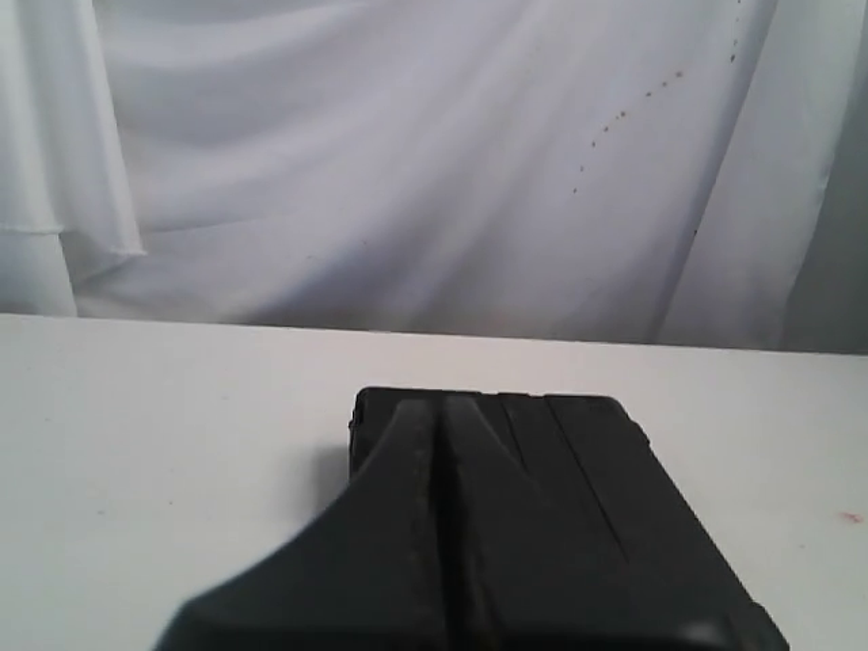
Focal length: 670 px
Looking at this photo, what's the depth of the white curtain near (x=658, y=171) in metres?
0.905 meters

